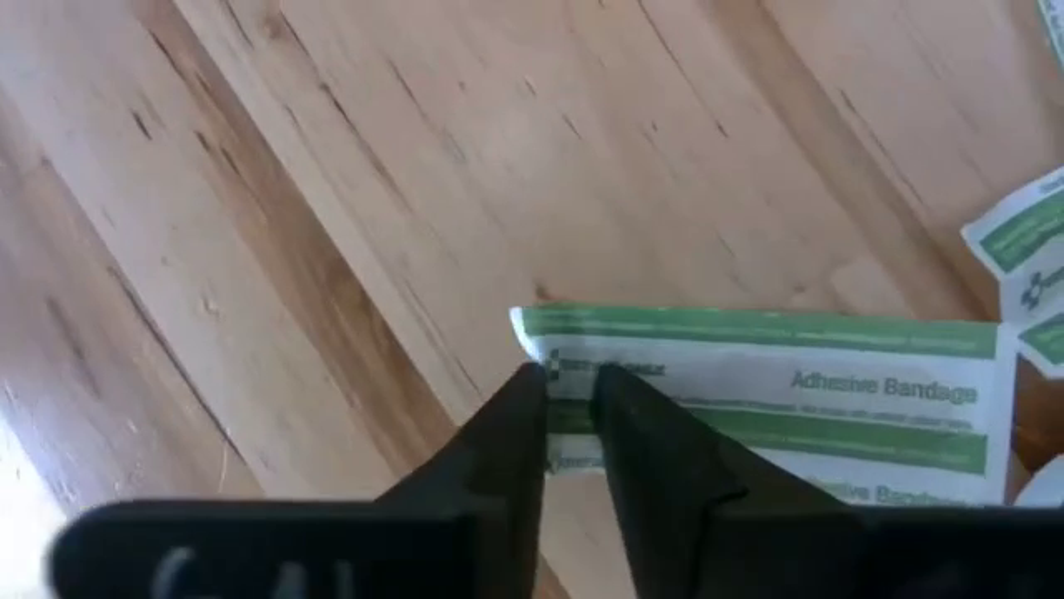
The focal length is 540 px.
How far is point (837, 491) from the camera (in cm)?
10.0
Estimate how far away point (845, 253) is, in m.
0.100
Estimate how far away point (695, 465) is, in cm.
6.7
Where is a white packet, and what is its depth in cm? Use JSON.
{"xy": [866, 400], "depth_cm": 9.7}
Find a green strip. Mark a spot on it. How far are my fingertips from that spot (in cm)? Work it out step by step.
Where the fingertips would meet: at (585, 398), depth ≈ 11.0 cm
Green strip: at (943, 338), depth ≈ 9.5 cm
Forward = object depth - fingertip depth = 9.5 - 11.0 = -1.5 cm
Right of the fingertips ≈ 6.3 cm
Down from the fingertips ≈ -1.3 cm
Total distance = sqrt(forward^2 + right^2 + down^2) = sqrt((-1.5)^2 + 6.3^2 + (-1.3)^2) = 6.6 cm
